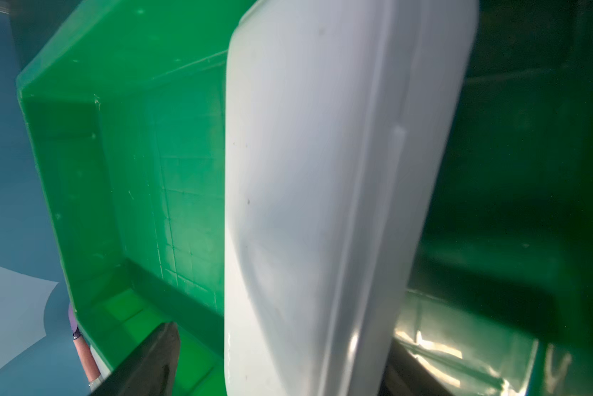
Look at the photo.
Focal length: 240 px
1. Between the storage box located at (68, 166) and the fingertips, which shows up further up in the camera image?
the storage box located at (68, 166)
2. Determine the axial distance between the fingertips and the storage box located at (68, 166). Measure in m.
0.169 m
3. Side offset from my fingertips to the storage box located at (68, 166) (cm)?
19.8 cm to the left
